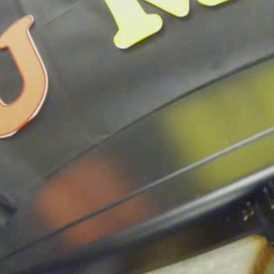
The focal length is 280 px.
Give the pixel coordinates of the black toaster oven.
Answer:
(224,153)

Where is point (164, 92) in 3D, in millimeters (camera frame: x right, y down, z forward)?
(52, -106, 561)

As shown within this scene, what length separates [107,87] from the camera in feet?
1.939

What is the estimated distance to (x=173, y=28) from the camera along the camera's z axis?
0.540 m

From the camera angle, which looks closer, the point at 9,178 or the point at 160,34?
the point at 160,34

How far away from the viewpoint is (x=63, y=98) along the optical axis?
2.028ft

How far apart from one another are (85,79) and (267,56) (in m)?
0.387

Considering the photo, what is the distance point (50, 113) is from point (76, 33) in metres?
0.218

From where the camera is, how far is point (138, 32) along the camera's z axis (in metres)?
0.559

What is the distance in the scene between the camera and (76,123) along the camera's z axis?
61.8cm

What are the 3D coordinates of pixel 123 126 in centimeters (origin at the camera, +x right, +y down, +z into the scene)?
(-2.9, -2.7, 59.2)

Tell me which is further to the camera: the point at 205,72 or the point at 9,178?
the point at 9,178

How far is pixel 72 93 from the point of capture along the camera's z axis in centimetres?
61.1

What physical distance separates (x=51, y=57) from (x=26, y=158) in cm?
28.2

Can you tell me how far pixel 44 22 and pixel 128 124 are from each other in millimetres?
391

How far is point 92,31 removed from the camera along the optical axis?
23.07 inches

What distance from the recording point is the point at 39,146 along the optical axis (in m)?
0.648
